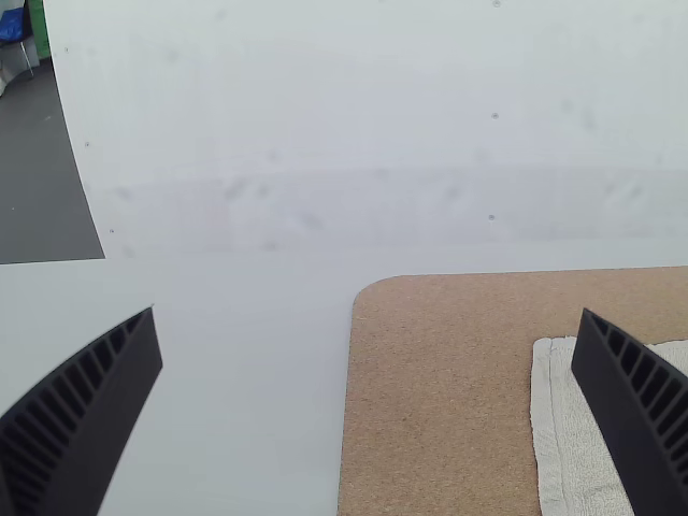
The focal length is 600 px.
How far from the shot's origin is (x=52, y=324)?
43.3 cm

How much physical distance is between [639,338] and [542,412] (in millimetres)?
104

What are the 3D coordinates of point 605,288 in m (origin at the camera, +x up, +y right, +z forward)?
(-0.016, 0.183, 0.430)

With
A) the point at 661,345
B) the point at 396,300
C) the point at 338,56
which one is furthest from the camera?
the point at 338,56

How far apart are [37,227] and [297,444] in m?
2.00

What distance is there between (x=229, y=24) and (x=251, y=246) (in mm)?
324

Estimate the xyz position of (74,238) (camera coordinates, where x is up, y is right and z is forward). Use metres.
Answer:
(0.106, -1.030, 1.828)

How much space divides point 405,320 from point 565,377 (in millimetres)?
121

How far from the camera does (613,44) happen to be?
62.8 cm

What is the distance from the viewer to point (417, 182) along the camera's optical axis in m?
0.76

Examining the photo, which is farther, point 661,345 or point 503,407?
point 661,345

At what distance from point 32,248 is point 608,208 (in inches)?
72.96

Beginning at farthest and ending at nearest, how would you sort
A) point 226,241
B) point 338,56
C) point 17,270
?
point 226,241, point 338,56, point 17,270

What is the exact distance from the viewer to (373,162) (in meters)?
0.74

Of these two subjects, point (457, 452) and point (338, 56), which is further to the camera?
point (338, 56)

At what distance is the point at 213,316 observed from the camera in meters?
0.43

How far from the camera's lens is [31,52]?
10.565 feet

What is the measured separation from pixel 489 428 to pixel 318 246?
1.717 ft

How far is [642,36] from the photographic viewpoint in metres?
0.61

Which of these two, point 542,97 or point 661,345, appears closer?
point 661,345

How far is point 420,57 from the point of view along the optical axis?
25.87 inches

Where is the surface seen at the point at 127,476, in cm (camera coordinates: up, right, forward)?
(-12.8, -15.0, 31.6)

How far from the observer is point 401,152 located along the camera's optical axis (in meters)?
0.73
